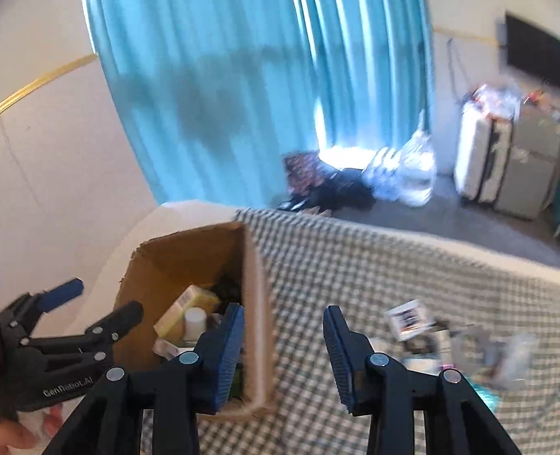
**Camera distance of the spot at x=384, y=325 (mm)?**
Roughly 363mm from the viewpoint.

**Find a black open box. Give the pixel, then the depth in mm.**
This photo doesn't show any black open box.

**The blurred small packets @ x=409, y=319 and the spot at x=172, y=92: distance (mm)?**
Approximately 969mm.

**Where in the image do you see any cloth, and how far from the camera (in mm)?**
x=366, y=278, 426mm

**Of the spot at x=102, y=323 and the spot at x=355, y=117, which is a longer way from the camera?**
My answer is the spot at x=355, y=117.

